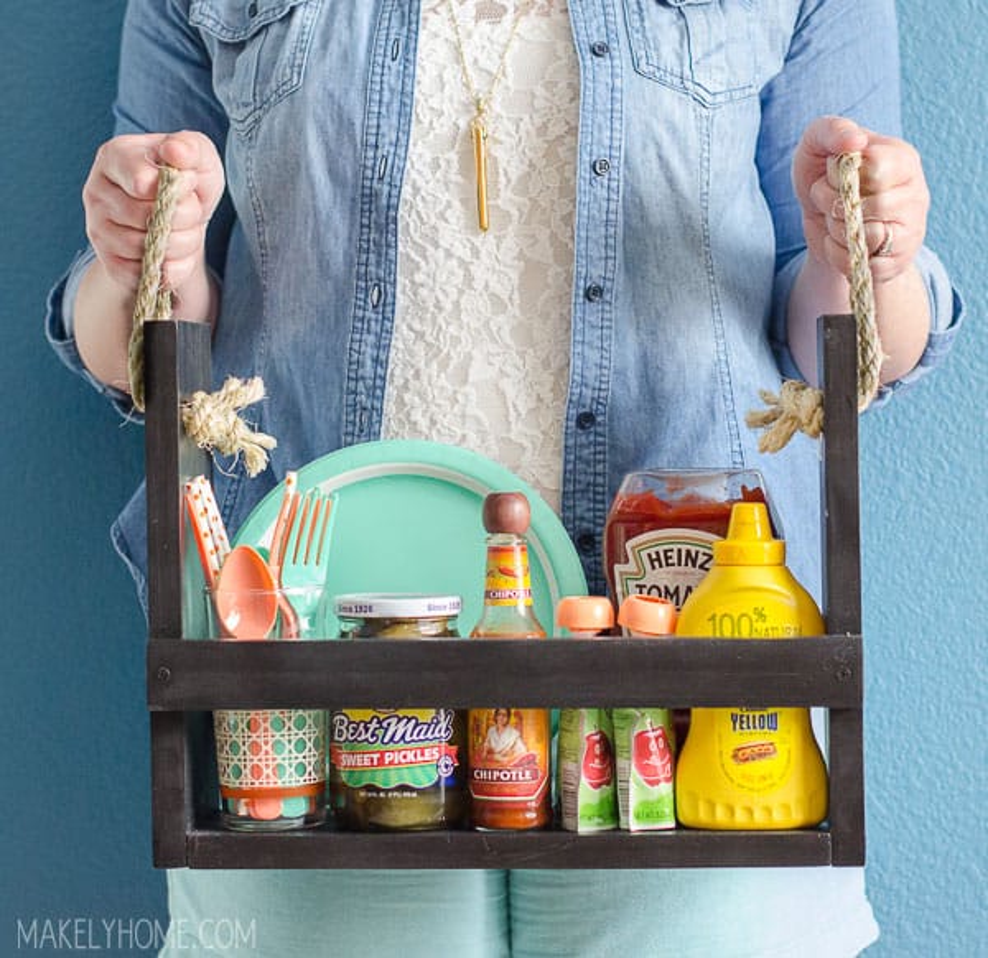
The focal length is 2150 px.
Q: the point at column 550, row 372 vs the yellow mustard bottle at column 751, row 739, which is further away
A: The point at column 550, row 372.
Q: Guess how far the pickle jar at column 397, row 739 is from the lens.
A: 121 cm.
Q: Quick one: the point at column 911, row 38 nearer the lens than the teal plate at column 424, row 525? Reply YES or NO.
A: NO.
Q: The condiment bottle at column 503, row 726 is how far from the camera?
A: 121 cm.
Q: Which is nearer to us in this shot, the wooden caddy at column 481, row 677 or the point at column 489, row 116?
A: The wooden caddy at column 481, row 677.
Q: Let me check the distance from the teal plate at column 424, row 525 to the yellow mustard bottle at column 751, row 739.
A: 26 cm.
